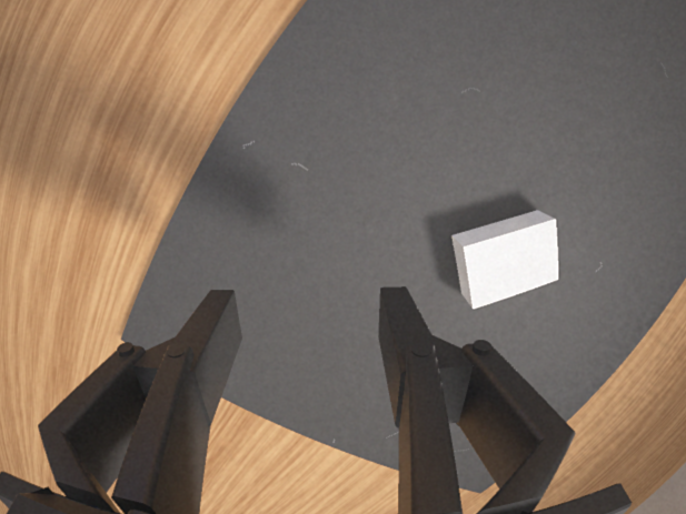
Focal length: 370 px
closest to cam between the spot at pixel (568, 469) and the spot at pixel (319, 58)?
The spot at pixel (319, 58).
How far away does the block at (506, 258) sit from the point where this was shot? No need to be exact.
152 mm.
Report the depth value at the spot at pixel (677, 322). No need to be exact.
202 mm.
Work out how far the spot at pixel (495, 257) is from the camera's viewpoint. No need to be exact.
151 mm.
